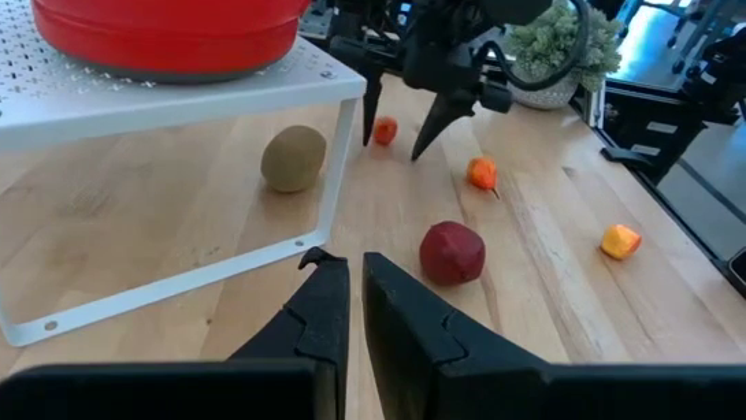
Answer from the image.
<question>Does the dark red ball-shaped toy fruit at 452,246 measure narrower than 9.3 cm?</question>
<answer>Yes.</answer>
<question>Horizontal direction for moving the olive-brown oval toy fruit at 294,153 to the dark red ball-shaped toy fruit at 452,246? (left/right)</question>
<answer>Right.</answer>
<question>Which way, up or down in the image, would the olive-brown oval toy fruit at 294,153 have to slide to end up at the dark red ball-shaped toy fruit at 452,246?</question>
<answer>Down.</answer>
